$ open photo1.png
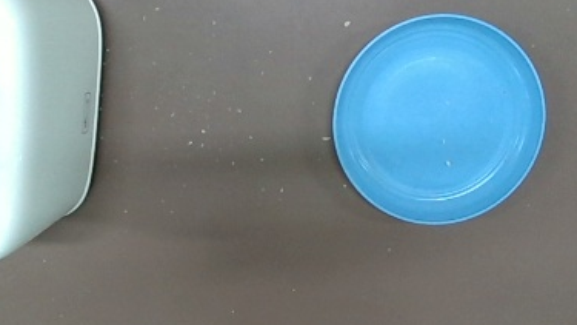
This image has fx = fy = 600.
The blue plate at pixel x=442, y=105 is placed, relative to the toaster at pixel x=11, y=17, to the right in this shot.
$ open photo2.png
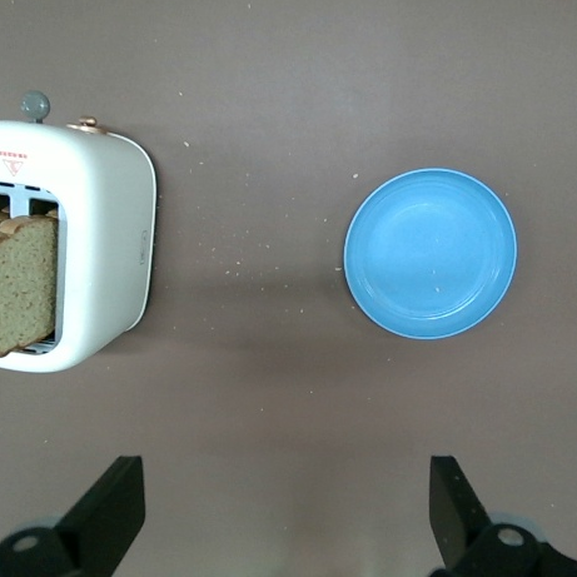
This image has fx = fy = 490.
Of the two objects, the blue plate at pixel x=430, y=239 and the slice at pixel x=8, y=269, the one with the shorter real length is the slice.
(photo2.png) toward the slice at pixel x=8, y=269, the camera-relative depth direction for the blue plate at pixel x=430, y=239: closer
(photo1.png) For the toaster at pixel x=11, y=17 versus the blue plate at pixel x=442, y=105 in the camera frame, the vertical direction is up.
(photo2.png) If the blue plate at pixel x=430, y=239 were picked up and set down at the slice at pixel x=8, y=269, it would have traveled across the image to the left.
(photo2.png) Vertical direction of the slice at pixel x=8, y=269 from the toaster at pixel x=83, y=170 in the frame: down
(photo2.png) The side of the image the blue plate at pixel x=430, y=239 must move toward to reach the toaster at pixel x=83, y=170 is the left.
